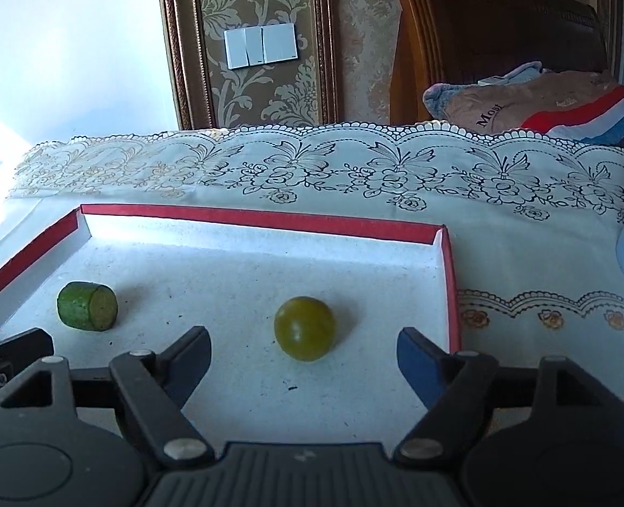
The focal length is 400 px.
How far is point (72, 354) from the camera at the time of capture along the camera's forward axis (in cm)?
22.3

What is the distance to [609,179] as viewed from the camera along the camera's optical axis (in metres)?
0.39

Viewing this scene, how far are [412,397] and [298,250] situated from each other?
140 mm

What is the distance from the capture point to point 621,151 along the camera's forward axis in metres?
0.43

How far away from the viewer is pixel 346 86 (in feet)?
3.41

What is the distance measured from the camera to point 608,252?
10.87 inches

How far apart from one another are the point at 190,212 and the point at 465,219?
0.23m

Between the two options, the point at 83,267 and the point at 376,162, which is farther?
the point at 376,162

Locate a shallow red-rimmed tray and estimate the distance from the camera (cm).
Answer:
[262, 216], 29.0 cm

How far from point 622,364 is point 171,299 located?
0.30m

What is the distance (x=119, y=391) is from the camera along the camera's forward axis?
0.07 m

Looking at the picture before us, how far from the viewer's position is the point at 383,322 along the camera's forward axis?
0.24 m

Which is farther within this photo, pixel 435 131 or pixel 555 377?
pixel 435 131

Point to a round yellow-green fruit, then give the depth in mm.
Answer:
[305, 328], 203 mm

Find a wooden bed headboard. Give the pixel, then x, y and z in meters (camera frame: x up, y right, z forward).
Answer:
[494, 39], at (0.710, 0.619, 1.115)

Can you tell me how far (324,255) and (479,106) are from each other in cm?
81.6

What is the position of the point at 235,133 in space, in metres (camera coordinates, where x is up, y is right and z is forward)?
(0.167, -0.106, 0.538)

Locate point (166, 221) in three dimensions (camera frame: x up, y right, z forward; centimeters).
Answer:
(2.6, -11.7, 31.1)

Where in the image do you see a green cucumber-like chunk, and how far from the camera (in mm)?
(87, 307), 224 mm

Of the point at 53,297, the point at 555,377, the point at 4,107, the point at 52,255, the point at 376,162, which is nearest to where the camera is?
the point at 555,377

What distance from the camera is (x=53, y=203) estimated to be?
0.41 m
